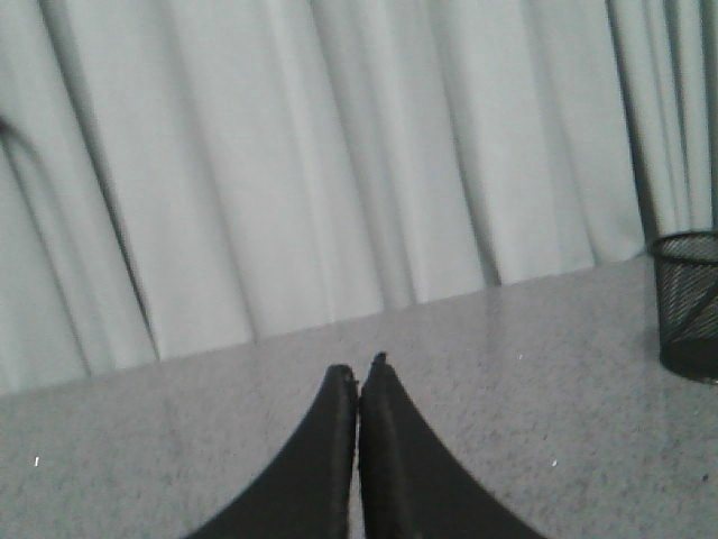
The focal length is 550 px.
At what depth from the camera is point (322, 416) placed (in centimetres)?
8.9

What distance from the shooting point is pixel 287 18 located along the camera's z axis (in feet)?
1.86

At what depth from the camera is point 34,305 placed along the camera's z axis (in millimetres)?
564

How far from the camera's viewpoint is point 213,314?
2.001 ft

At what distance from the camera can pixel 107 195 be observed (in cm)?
57.6

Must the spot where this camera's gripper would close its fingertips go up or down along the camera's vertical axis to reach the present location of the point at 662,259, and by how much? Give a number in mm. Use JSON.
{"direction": "up", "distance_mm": 24}

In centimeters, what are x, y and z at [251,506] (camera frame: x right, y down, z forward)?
(-1.3, 3.1, 6.6)

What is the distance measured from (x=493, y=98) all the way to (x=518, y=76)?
3.6 centimetres

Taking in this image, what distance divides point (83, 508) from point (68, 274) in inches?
10.79

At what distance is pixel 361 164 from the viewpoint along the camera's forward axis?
0.64 m

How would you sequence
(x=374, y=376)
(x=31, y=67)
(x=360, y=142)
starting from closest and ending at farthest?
(x=374, y=376) < (x=31, y=67) < (x=360, y=142)

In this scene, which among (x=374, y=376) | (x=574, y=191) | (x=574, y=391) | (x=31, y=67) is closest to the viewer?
(x=374, y=376)

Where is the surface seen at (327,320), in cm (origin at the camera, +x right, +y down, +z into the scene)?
(-3.8, 8.5, 64.3)

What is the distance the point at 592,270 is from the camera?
698 mm

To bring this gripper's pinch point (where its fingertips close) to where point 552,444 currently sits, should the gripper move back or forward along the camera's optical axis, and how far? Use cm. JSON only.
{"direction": "forward", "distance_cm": 24.4}

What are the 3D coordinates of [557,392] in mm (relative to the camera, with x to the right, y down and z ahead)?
(149, 110, 422)

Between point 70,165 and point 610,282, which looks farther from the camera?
point 610,282

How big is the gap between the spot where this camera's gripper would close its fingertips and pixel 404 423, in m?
0.03

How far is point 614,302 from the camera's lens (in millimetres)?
579

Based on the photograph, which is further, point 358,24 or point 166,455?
point 358,24

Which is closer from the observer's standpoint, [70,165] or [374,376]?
[374,376]

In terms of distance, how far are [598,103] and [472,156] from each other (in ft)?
0.62

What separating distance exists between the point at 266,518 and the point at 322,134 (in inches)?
21.62

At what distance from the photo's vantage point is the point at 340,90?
0.62 m

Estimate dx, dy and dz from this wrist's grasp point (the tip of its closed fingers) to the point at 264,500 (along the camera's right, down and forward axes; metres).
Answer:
(-0.011, -0.003, -0.049)

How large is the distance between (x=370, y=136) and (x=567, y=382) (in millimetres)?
342

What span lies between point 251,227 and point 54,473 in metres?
0.30
